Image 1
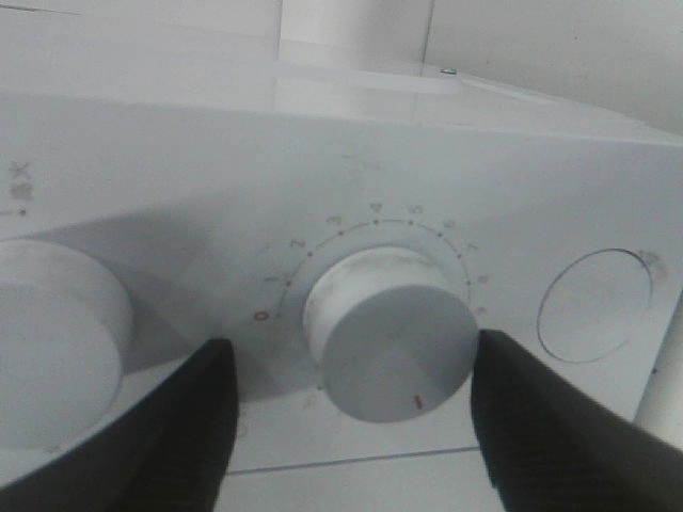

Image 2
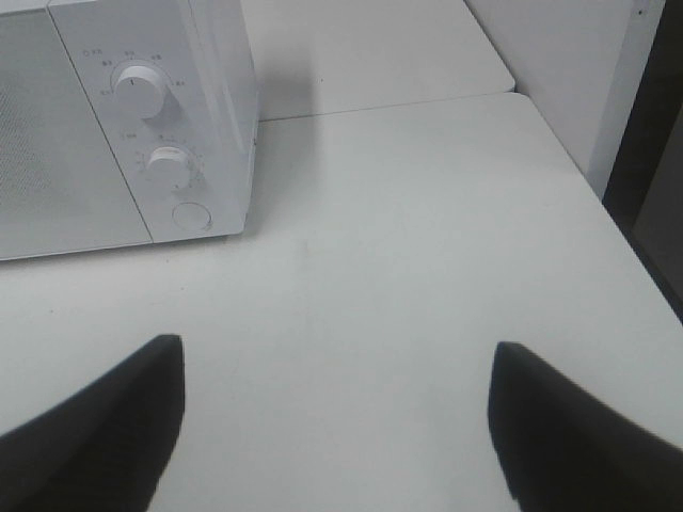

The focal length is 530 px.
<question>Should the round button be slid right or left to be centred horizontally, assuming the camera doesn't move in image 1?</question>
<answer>left</answer>
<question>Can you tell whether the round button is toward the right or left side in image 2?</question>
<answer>left</answer>
